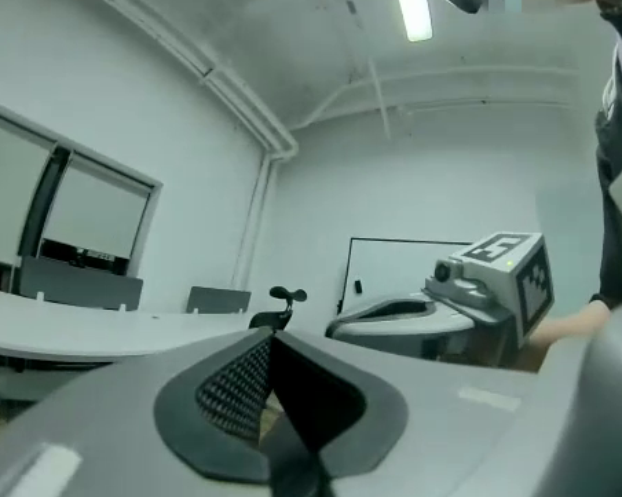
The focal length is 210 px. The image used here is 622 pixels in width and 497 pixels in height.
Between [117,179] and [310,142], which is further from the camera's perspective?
[310,142]

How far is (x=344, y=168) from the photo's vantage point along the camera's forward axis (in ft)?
8.06

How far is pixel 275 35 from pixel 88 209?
2.51 m

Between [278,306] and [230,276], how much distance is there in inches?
25.74

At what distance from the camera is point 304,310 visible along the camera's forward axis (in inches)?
88.83

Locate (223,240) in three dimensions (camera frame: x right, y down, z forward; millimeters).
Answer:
(-923, -79, 2068)

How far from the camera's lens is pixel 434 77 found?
6.254 feet

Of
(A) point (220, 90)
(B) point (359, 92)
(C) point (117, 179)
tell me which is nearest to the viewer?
(C) point (117, 179)

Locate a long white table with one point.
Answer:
(39, 325)

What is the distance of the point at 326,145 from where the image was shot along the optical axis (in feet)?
8.58

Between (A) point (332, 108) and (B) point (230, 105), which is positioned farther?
(A) point (332, 108)

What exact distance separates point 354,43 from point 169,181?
240.7 cm

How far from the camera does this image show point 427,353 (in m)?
0.12

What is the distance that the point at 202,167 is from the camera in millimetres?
1727

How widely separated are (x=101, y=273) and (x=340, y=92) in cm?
288.2

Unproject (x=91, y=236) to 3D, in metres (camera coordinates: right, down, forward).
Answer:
(-1.598, -0.053, 1.012)

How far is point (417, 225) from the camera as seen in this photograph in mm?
2059

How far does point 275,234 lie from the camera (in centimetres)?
255.6
